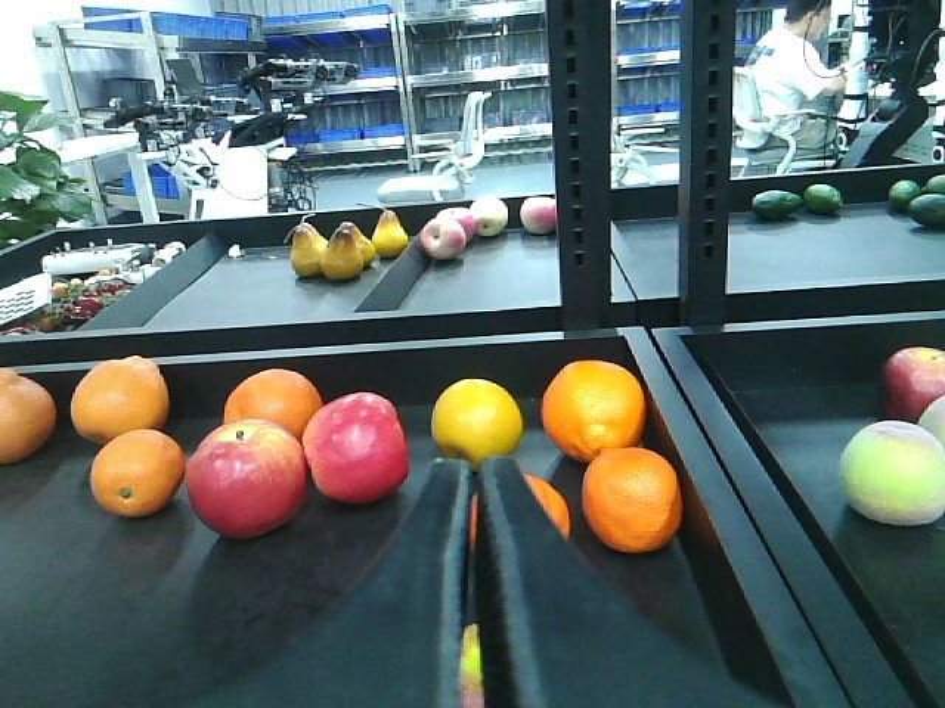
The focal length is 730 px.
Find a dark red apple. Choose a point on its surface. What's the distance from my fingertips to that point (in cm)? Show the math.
Where the fingertips would meet: at (473, 511), depth ≈ 12.0 cm
Dark red apple: at (247, 471), depth ≈ 57.2 cm
Ahead = object depth − fingertip depth = 57.2 − 12.0 = 45.2 cm
Right of the fingertips ≈ -17.5 cm
Down from the fingertips ≈ 8.1 cm
Total distance = √(ahead² + right² + down²) = √(45.2² + (-17.5)² + 8.1²) = 49.1 cm
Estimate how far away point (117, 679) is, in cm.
47.4
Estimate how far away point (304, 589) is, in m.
0.542
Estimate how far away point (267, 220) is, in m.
1.564
